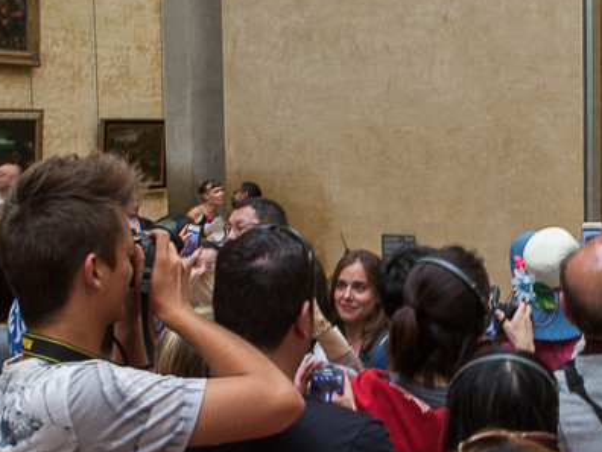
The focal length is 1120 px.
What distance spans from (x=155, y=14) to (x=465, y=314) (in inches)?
548

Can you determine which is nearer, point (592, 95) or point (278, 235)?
point (278, 235)

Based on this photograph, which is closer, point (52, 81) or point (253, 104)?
point (253, 104)

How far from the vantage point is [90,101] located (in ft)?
52.4

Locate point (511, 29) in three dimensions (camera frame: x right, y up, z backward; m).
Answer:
(1.97, 1.84, -10.43)

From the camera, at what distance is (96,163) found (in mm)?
2674

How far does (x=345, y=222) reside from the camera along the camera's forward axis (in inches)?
452

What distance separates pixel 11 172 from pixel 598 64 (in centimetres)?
616

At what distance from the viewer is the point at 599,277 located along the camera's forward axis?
124 inches

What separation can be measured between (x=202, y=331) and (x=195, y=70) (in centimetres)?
1315

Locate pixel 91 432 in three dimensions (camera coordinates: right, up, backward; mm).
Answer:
(-419, -422, -2369)

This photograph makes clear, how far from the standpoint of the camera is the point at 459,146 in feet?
35.4

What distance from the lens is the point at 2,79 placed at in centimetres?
1506

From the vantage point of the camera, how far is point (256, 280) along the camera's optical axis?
274cm

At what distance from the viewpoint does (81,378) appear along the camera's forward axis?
2.38m

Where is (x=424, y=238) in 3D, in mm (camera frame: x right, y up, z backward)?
(1219, -118, -11040)

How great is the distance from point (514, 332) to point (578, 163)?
6418mm

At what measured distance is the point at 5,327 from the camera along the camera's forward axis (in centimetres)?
480

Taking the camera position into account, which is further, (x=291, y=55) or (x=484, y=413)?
(x=291, y=55)

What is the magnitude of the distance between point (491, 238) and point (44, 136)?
7.11m

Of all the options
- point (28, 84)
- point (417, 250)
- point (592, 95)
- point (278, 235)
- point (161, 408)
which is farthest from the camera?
point (28, 84)

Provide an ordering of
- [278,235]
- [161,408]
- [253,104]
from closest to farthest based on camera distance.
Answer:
[161,408]
[278,235]
[253,104]

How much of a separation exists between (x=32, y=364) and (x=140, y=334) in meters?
0.47
